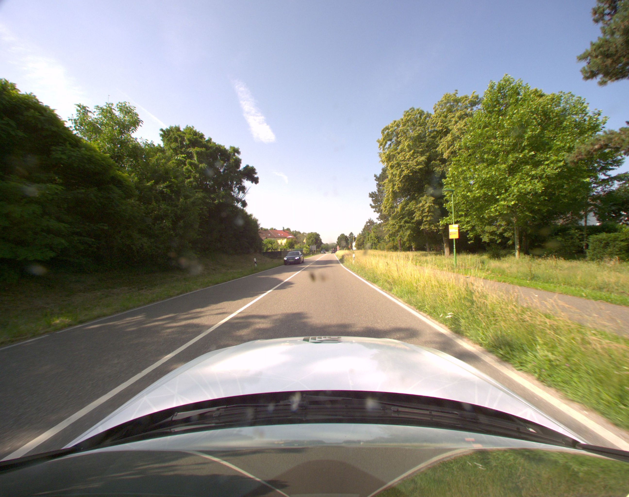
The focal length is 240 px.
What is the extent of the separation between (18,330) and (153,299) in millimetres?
3256

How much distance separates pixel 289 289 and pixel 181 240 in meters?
10.4

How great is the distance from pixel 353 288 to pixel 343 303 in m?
2.30

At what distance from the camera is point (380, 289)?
8.60 m

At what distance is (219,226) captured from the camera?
22.1m

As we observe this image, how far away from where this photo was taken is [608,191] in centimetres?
1634

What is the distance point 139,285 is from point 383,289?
37.8 feet

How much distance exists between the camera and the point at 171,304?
7463mm

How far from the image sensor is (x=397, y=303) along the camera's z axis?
256 inches

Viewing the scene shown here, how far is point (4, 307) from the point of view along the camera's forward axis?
686 centimetres

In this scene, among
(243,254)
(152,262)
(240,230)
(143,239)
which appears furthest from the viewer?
(243,254)

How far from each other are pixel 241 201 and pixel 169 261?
1072cm

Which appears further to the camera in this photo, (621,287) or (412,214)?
(412,214)

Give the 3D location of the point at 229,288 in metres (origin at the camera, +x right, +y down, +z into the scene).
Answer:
(-3.79, 1.75, 10.00)

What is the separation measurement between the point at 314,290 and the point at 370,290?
2.00 meters

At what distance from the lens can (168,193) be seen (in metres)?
14.0

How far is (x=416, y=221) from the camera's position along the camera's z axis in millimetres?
30133

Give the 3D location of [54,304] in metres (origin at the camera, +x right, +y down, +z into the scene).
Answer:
(-8.77, 1.88, 7.79)

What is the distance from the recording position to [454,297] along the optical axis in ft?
15.4

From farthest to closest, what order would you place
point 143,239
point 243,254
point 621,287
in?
point 243,254
point 143,239
point 621,287

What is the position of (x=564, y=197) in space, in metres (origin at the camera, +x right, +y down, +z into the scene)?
(16.32, -3.23, 15.63)

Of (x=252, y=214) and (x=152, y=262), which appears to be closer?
(x=152, y=262)

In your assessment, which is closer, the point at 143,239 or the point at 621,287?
the point at 621,287
